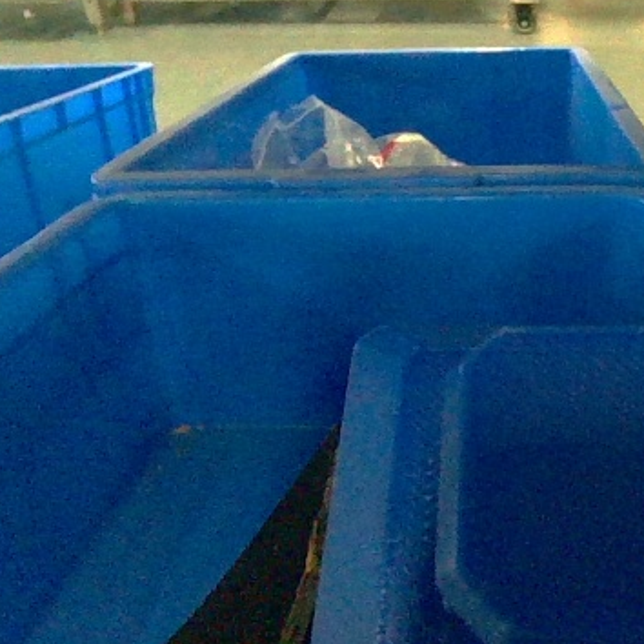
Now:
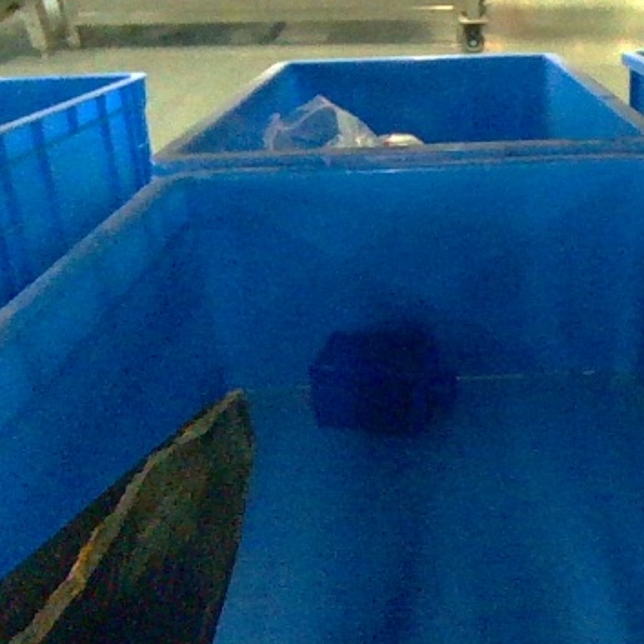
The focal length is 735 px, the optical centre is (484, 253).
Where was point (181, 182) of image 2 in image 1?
[112, 207]
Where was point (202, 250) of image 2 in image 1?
[141, 279]
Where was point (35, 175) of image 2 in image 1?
[13, 177]
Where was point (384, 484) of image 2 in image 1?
hidden
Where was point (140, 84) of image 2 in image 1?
[147, 74]
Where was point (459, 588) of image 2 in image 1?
out of view
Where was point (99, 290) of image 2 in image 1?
out of view
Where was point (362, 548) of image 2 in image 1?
hidden
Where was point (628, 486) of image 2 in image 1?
hidden
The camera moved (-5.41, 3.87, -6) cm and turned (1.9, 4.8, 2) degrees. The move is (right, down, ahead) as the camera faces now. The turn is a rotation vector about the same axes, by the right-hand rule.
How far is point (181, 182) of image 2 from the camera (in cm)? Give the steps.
Match in image 1: (112, 207)
Lens distortion: small
Without the rotation = (112, 207) rotated by (-1.9, -4.8, -2) degrees = (31, 245)
Shift in x = 31 - 181 = -150 px
Pixels from centre = 31 - 484 = -453 px
Depth = (focal length * move right - pixels from centre * move ahead) / shift = (735 * (-5.41) - (-453) * (-6)) / (-150) = (-3976.35 - 2718) / (-150) = -6694.35 / (-150) = 44.6 cm
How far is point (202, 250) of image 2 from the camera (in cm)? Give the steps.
Match in image 1: (141, 279)
Lens distortion: small
Without the rotation = (141, 279) rotated by (-1.9, -4.8, -2) degrees = (64, 319)
Shift in x = 64 - 202 = -138 px
Pixels from centre = 64 - 484 = -420 px
Depth = (focal length * move right - pixels from centre * move ahead) / shift = (735 * (-5.41) - (-420) * (-6)) / (-138) = (-3976.35 - 2520) / (-138) = -6496.35 / (-138) = 47.1 cm
